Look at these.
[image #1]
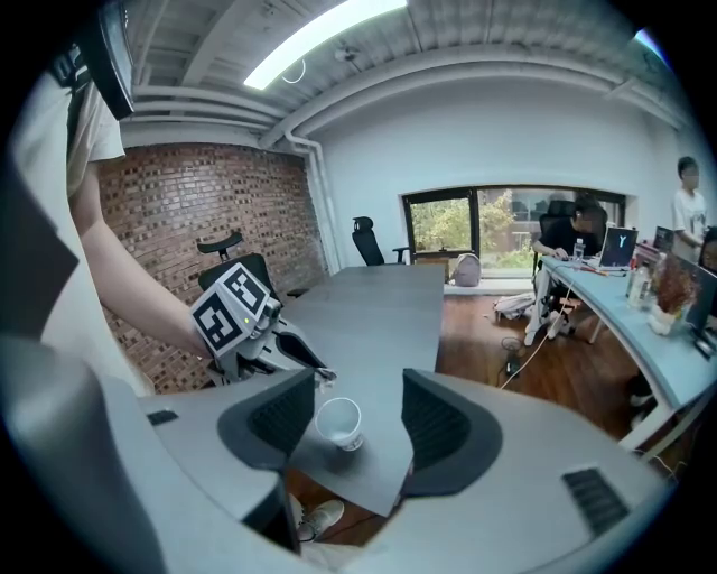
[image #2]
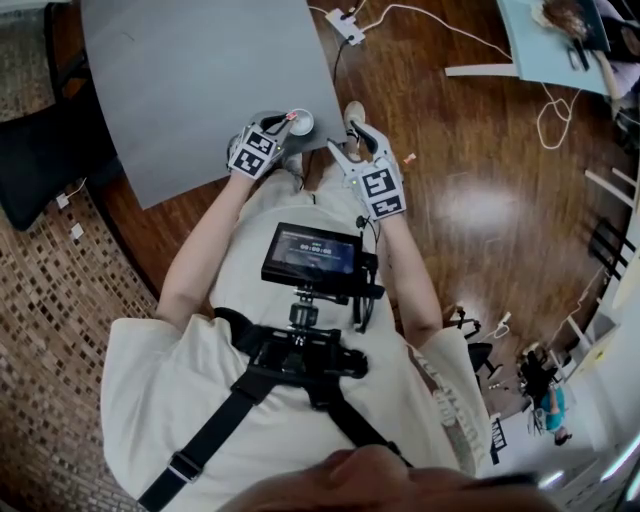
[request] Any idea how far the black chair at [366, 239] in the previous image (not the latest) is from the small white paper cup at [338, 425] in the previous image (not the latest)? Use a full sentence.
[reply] The black chair at [366, 239] in the previous image (not the latest) and the small white paper cup at [338, 425] in the previous image (not the latest) sit about 168.2 cm from each other.
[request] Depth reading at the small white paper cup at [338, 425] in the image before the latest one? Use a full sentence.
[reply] Seen from the camera, the small white paper cup at [338, 425] in the image before the latest one lies at a depth of 24.5 cm.
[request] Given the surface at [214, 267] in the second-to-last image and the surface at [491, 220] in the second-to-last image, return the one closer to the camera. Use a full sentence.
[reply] For the surface at [214, 267] in the second-to-last image versus the surface at [491, 220] in the second-to-last image, closer to the camera is the surface at [214, 267] in the second-to-last image.
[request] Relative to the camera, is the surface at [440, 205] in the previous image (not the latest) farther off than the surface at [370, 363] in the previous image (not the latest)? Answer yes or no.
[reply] yes
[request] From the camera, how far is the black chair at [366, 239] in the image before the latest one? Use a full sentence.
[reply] The black chair at [366, 239] in the image before the latest one appears at a camera distance of 175.4 cm.
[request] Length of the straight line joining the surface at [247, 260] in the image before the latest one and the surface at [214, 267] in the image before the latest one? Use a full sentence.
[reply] The estimated distance from the surface at [214, 267] in the image before the latest one to the surface at [247, 260] in the image before the latest one is 24.9 cm.
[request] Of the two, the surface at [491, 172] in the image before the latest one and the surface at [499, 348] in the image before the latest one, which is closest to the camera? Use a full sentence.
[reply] Out of the surface at [491, 172] in the image before the latest one and the surface at [499, 348] in the image before the latest one, closest to the camera is the surface at [499, 348] in the image before the latest one.
